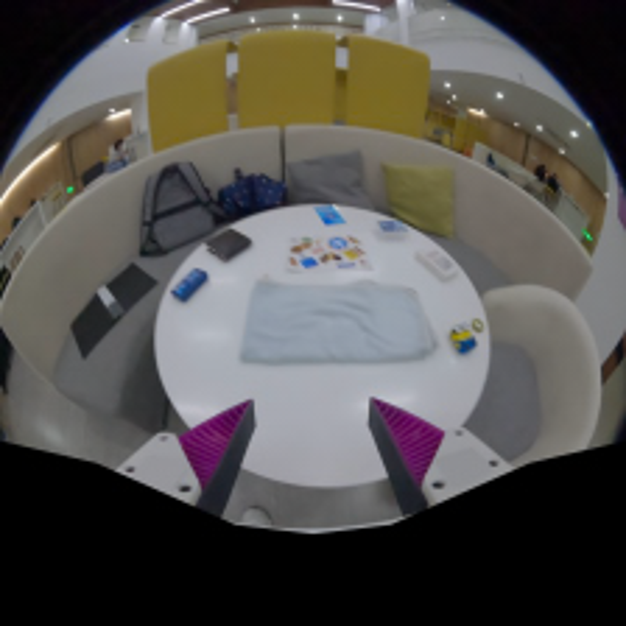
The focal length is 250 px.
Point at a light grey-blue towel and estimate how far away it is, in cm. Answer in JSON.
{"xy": [356, 322], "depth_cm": 47.8}
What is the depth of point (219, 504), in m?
0.071
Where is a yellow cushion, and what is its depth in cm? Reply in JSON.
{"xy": [423, 197], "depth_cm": 110.8}
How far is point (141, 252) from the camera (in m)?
1.004
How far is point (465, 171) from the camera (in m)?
0.974
